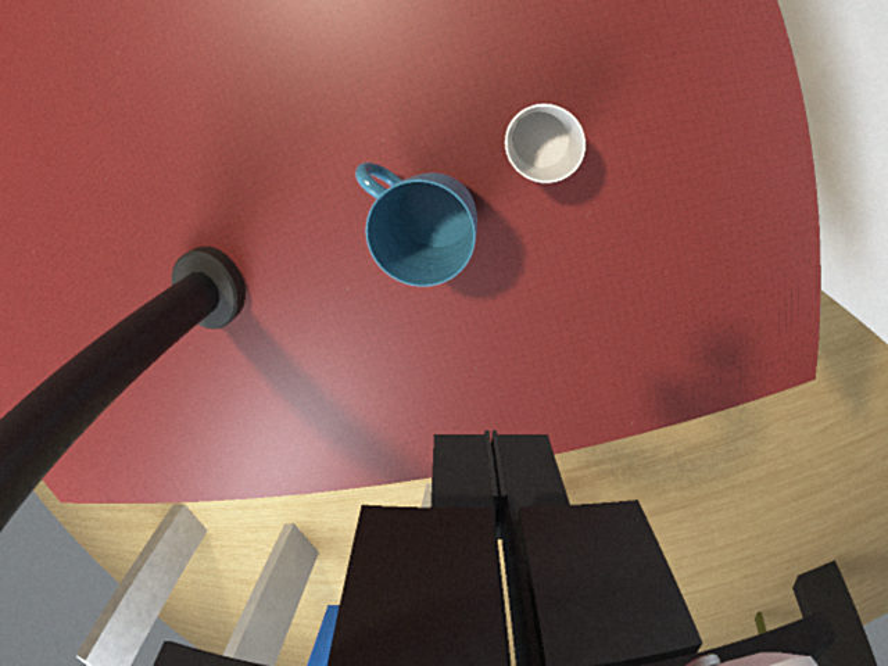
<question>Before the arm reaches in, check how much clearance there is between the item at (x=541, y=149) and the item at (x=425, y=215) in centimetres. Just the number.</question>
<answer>4.0</answer>
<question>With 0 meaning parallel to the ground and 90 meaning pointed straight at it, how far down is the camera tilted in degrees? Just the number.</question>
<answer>61</answer>
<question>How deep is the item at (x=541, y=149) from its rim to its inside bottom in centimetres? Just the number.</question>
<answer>4.9</answer>
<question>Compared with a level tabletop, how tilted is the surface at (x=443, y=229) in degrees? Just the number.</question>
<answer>0</answer>
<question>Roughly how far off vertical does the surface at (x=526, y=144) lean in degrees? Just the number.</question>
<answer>90</answer>
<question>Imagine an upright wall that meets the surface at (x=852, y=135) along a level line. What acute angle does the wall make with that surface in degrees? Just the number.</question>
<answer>0</answer>
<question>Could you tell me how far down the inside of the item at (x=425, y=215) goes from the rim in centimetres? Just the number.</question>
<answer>7.5</answer>
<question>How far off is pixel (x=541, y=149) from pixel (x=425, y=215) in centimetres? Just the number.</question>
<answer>11.2</answer>
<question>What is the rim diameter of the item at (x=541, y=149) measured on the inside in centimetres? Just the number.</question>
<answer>5.4</answer>
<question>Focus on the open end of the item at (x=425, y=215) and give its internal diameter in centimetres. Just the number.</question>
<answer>7.5</answer>
